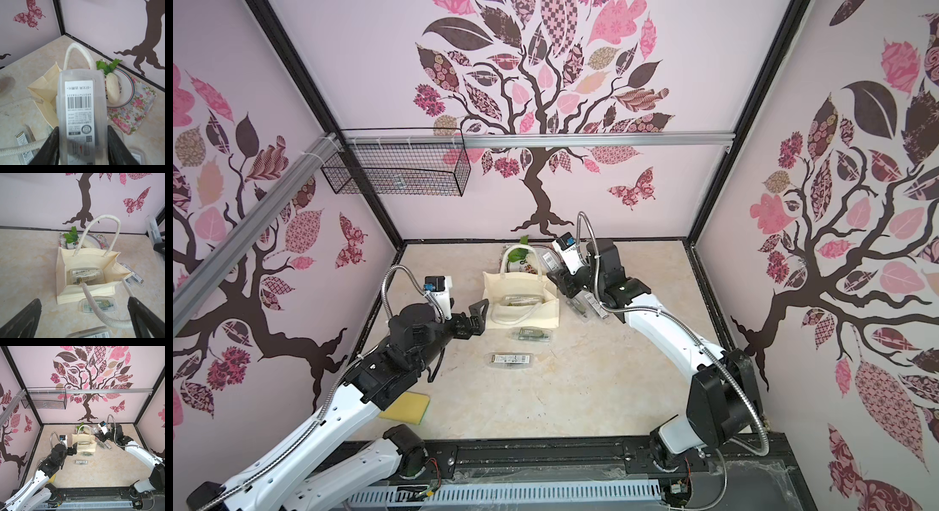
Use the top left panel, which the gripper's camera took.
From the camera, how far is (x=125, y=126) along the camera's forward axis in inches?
12.74

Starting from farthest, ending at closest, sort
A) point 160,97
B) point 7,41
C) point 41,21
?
point 41,21 → point 7,41 → point 160,97

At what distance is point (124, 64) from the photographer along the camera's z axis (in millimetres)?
500

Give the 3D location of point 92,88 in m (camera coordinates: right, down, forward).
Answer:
(0.008, 0.005, 0.081)

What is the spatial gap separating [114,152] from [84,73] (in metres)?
0.058

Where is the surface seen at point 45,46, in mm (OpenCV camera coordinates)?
(-254, -232, 629)

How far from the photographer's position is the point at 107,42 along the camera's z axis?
0.509 meters

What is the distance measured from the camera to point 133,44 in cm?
41.9

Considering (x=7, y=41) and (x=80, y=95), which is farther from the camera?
(x=7, y=41)

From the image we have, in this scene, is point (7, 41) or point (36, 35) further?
point (36, 35)

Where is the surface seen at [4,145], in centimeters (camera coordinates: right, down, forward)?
(-26.3, 19.8, 32.3)

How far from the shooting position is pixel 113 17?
1.356 feet

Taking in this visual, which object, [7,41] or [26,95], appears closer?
[26,95]

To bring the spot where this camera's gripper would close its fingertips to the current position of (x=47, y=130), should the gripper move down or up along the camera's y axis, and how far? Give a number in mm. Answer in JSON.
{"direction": "down", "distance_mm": 112}

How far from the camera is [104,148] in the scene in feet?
0.220

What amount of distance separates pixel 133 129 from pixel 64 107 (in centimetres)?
32.3

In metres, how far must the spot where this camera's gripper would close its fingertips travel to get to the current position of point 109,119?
0.272

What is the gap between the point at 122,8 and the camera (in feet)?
1.208

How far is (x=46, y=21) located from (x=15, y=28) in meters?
0.190

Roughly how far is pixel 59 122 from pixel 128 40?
471mm

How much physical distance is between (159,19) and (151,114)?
0.319 m

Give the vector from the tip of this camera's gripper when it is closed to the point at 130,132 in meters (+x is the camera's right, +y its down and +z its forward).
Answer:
(0.157, 0.108, 0.214)

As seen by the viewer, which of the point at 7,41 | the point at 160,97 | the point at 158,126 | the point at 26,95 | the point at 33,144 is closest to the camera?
the point at 33,144

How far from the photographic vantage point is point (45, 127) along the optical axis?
1.124 feet

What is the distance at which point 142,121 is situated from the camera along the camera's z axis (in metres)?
0.331

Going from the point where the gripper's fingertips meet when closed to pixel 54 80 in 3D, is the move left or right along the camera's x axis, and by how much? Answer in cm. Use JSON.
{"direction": "left", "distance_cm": 10.2}

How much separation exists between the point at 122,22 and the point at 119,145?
0.467 metres
